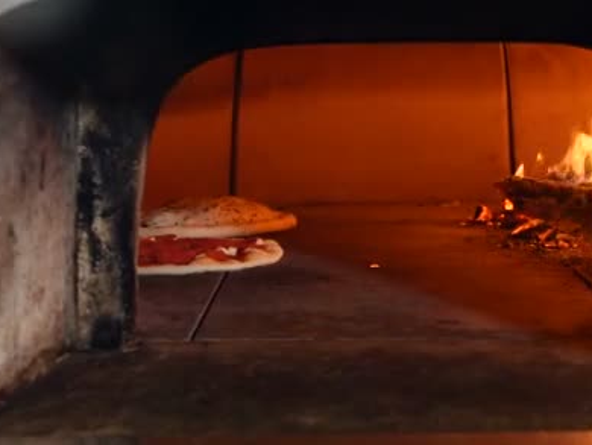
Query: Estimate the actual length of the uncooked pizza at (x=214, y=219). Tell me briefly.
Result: Roughly 0.9 ft.
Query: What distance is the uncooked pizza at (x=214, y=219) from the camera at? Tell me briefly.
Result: It's about 9.2 ft away.
